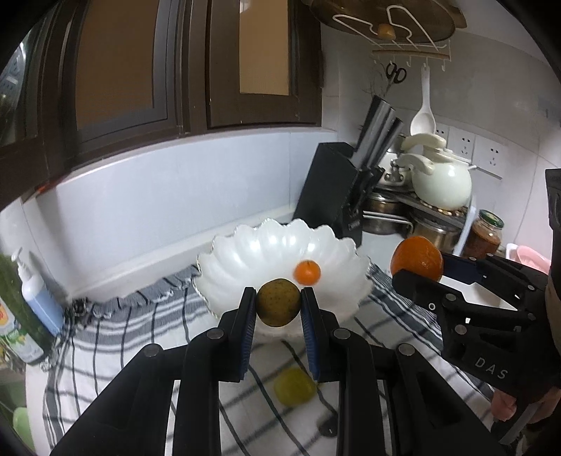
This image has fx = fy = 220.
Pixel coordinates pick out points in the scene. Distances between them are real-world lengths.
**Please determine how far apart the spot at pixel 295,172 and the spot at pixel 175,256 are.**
approximately 0.350 metres

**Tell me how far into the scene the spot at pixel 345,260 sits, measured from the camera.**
approximately 0.382 metres

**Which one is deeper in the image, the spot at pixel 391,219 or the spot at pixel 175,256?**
the spot at pixel 391,219

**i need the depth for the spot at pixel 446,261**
approximately 0.134 metres

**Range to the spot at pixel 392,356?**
approximately 0.063 metres

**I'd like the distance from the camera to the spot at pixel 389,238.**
approximately 0.526 metres

